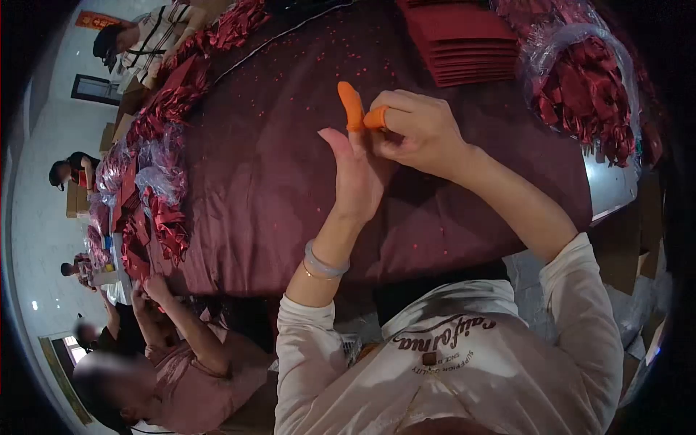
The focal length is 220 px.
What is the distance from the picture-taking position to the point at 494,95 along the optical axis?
9.57 inches

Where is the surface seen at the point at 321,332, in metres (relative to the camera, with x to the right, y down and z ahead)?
(-0.030, 0.166, 0.301)

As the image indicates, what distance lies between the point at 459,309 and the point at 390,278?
0.190m

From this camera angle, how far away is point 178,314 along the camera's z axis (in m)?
0.488

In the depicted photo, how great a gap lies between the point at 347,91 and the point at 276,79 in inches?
10.47

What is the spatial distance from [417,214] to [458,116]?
16.0 centimetres

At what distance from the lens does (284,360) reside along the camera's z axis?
260 millimetres

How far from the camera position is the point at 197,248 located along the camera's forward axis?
474 mm

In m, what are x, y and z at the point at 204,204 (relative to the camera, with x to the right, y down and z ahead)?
(-0.331, -0.041, 0.463)

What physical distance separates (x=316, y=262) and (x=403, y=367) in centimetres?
18.0

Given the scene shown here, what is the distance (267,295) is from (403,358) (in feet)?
0.933

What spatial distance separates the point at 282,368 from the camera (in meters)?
0.251

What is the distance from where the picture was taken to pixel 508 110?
23.5cm

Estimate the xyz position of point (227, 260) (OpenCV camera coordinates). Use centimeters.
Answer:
(-24.3, 8.4, 42.8)

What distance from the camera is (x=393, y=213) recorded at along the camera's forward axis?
0.980 ft

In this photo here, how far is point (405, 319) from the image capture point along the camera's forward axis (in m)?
0.459

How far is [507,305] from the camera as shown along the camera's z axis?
0.329 meters
